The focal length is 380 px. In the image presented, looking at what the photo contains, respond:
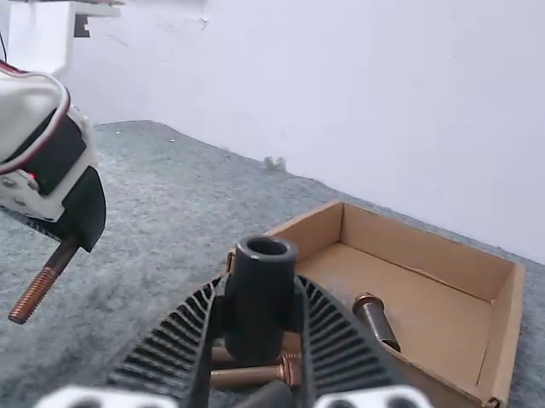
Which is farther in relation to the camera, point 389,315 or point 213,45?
point 213,45

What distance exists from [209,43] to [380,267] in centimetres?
41.4

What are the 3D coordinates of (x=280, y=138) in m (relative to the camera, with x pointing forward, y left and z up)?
(0.526, 0.001, 0.090)

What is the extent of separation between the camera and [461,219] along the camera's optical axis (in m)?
0.423

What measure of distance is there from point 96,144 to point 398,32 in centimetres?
39.8

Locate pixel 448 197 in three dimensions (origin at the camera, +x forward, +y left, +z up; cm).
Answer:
(42.5, -18.4, 0.7)

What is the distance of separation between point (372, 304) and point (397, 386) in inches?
6.88

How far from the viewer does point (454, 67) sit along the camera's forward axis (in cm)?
39.1

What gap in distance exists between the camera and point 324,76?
0.469 metres

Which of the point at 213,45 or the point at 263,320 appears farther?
the point at 213,45

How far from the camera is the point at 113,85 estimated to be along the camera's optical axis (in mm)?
698

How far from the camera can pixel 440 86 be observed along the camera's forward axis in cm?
40.1

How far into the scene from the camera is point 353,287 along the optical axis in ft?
0.936

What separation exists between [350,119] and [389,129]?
0.050 m

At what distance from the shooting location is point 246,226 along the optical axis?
36.0 cm

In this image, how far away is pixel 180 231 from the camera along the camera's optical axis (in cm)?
33.4

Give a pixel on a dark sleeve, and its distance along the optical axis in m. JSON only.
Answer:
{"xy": [260, 266], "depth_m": 0.107}

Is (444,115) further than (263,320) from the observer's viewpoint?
Yes
